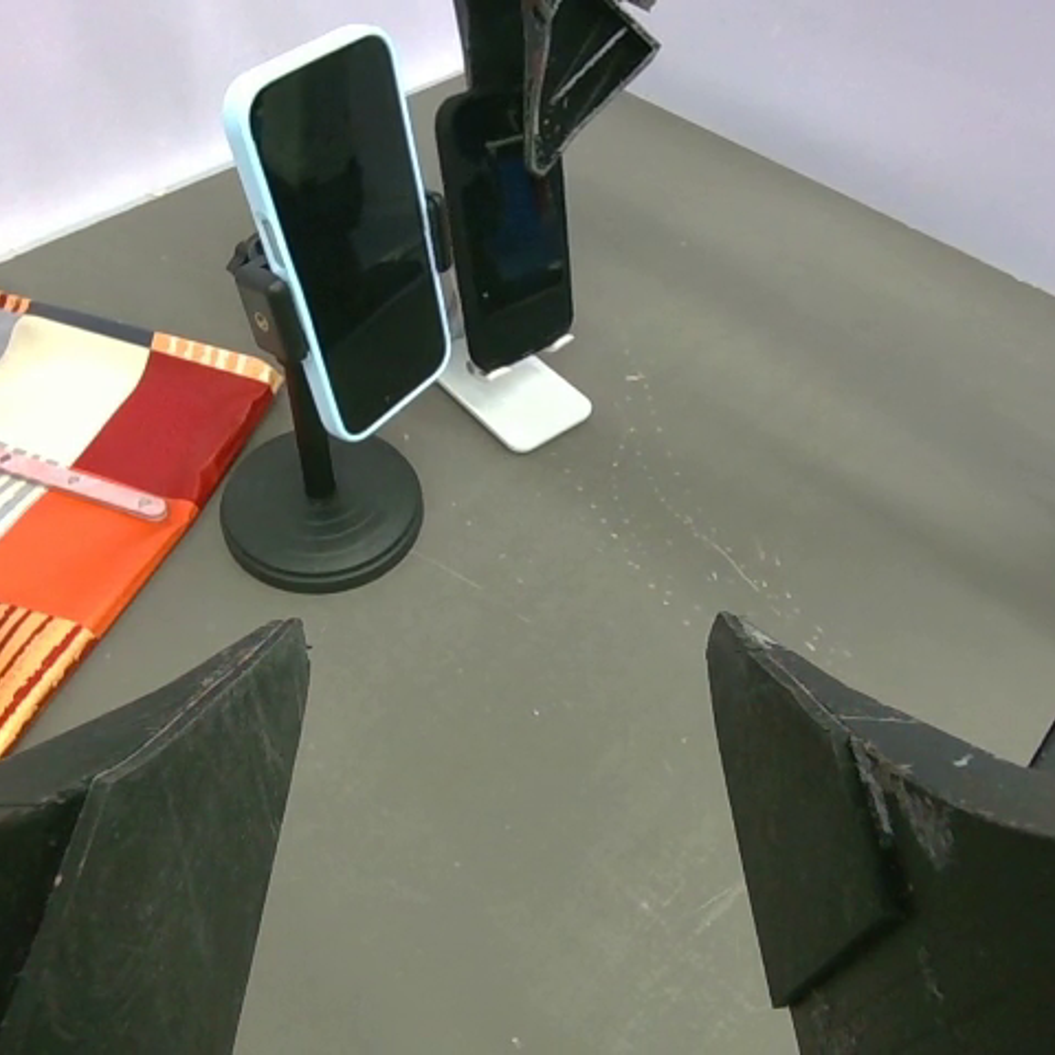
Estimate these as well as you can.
[request] What is the real-world size of the dark phone at (x=328, y=121) at its longest?
[reply] It's 0.140 meters long.
[request] The black phone at (x=504, y=209) — depth?
[reply] I'd estimate 0.457 meters.
[request] Between the dark phone at (x=328, y=121) and the white stand, which is nearer the lens?
[reply] That would be the dark phone.
